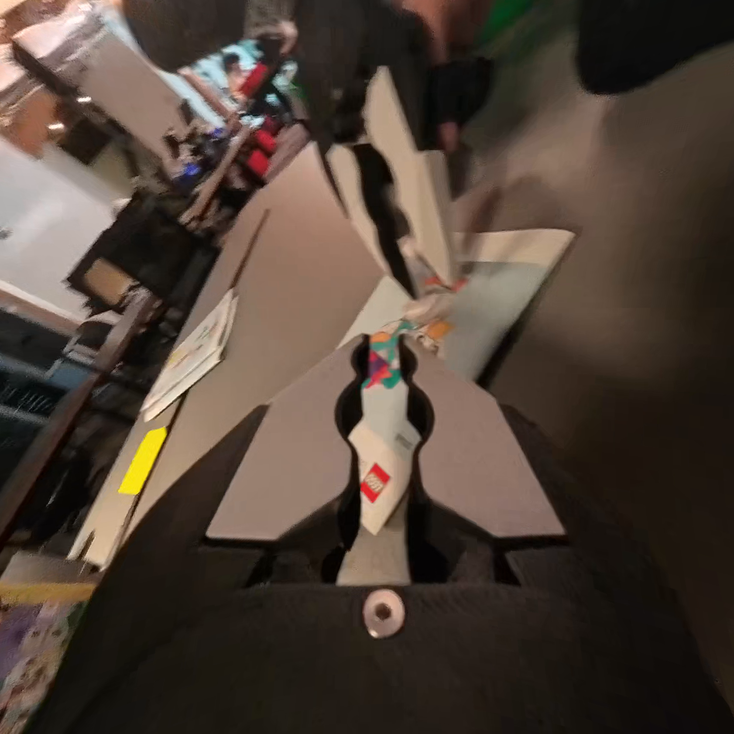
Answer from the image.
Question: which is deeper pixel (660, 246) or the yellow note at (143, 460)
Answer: yellow note at (143, 460)

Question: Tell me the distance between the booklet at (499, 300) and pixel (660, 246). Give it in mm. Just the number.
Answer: 69

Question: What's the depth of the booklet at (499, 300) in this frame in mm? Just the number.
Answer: 183

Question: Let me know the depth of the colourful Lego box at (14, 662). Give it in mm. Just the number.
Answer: 252

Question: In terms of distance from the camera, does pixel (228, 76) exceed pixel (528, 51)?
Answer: Yep.

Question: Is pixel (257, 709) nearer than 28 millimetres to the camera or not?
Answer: Nope.

